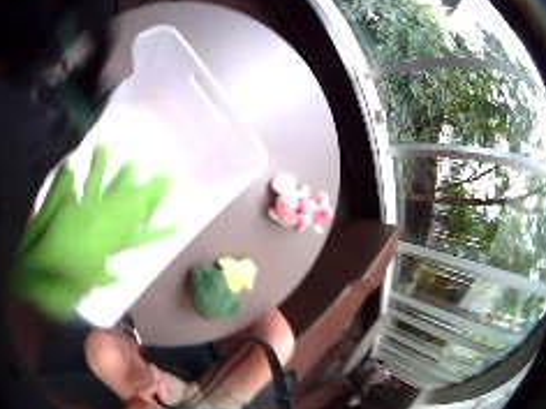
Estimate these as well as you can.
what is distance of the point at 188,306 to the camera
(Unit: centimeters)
36.1 cm
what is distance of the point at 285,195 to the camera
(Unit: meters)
0.453 m
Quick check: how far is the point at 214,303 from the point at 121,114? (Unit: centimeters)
41.2 cm
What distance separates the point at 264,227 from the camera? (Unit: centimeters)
45.6 cm
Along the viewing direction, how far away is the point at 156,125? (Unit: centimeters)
25.2 cm
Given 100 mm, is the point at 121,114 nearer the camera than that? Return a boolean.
false
